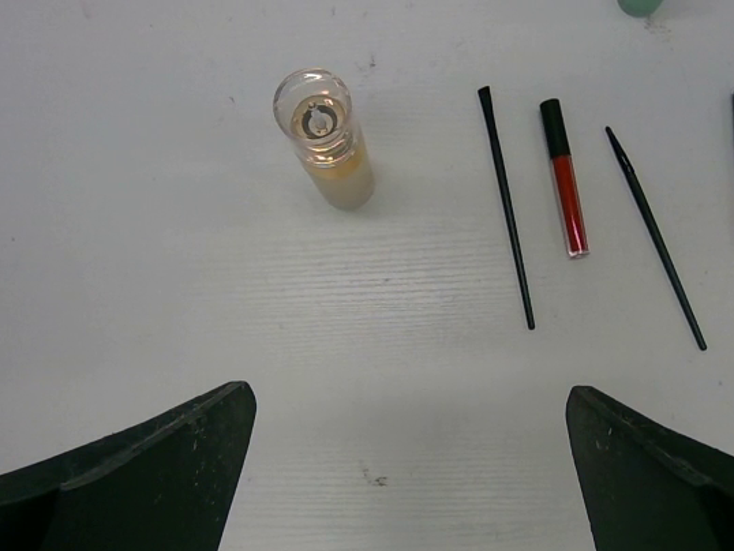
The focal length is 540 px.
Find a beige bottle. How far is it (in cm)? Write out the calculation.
Location: (313, 100)
Endpoints: (298, 154), (358, 124)
Size in pixels = sqrt((358 - 298)^2 + (154 - 124)^2) = 67 px
Actual size: about 3.2 cm
Depth = focal length * actual size / size in pixels = 540 * 3.2 / 67 = 25.8 cm
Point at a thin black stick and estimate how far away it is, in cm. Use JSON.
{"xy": [485, 96], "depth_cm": 35.0}
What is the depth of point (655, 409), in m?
0.35
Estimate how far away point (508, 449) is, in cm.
34.5
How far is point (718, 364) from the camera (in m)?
0.35
